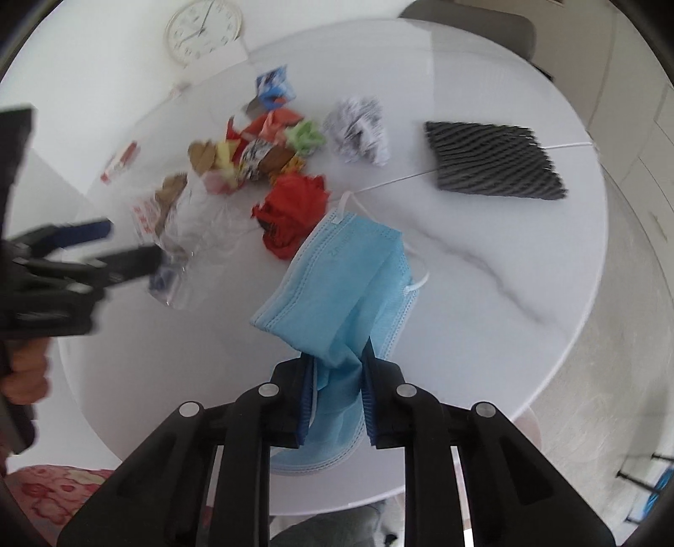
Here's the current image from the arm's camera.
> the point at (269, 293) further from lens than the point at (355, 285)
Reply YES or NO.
YES
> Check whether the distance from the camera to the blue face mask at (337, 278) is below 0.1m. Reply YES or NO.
NO
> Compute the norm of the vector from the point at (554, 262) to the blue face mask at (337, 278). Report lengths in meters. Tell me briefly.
Approximately 0.178m.
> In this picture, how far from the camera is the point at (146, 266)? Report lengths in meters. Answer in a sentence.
It's about 0.111m away.
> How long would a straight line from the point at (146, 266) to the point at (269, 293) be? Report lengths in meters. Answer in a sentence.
I get 0.104m.
